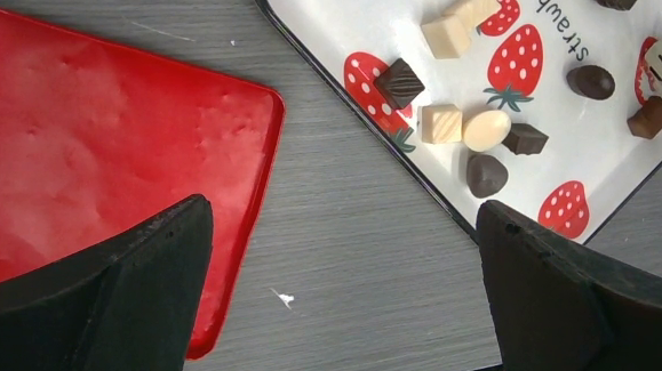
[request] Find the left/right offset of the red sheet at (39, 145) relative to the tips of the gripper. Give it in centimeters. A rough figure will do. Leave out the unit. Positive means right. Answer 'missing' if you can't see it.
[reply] -18
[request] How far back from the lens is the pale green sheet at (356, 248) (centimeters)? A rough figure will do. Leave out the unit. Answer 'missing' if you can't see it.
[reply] missing
